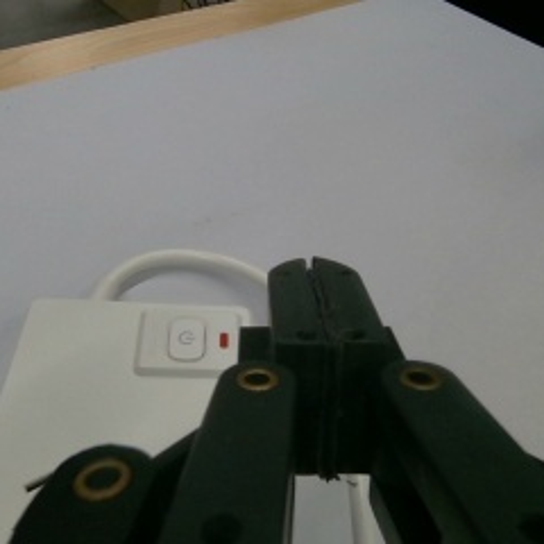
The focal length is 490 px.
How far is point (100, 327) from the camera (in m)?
0.184
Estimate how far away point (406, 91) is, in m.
0.386
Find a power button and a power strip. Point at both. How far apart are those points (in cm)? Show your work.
Power button: at (187, 329), depth: about 18.5 cm
Power strip: at (119, 363), depth: about 17.5 cm
Offset across the image: about 2.5 cm
Depth offset = 18.5 - 17.5 = 1.0 cm
Distance = sqrt(offset across the image^2 + depth offset^2) = sqrt(2.5^2 + 1.0^2) = 2.7 cm
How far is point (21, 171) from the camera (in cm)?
27.3
